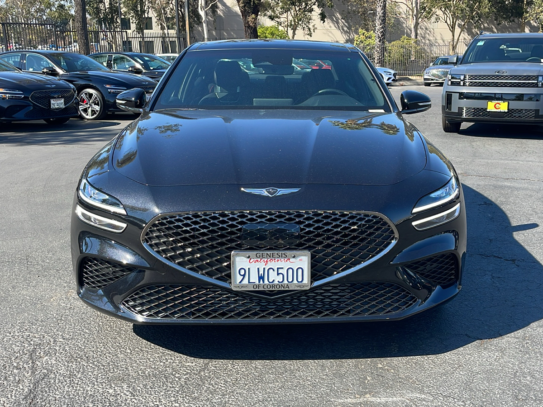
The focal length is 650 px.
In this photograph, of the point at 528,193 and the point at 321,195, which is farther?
the point at 528,193

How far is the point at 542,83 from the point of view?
33.2ft

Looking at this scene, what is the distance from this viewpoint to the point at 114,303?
3.09 meters

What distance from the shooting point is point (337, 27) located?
52.8 meters

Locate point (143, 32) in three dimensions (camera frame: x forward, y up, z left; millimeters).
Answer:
(55591, 14477, 10806)

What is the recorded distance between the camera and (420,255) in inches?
119

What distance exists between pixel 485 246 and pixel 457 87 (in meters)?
6.31

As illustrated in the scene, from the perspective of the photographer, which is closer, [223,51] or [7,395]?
[7,395]

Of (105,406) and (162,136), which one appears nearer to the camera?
(105,406)

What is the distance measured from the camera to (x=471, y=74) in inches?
413

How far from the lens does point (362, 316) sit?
2.99 metres

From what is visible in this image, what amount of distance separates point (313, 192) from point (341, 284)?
0.44 metres

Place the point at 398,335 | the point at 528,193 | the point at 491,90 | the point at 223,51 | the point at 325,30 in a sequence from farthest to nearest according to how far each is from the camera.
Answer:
the point at 325,30 > the point at 491,90 > the point at 528,193 > the point at 223,51 > the point at 398,335

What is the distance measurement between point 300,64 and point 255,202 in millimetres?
2180

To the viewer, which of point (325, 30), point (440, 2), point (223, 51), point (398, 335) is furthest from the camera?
point (325, 30)

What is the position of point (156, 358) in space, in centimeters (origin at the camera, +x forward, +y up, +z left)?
(320, -76, 56)

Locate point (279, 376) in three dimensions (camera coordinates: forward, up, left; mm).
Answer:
(2998, -802, -39)

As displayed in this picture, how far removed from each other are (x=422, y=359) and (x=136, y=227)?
1513 mm

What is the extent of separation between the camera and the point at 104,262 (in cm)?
314

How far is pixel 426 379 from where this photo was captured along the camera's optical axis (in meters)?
2.95

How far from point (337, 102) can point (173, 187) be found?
1847mm

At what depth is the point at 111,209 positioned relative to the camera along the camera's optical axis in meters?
3.09

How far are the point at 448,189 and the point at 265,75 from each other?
199cm
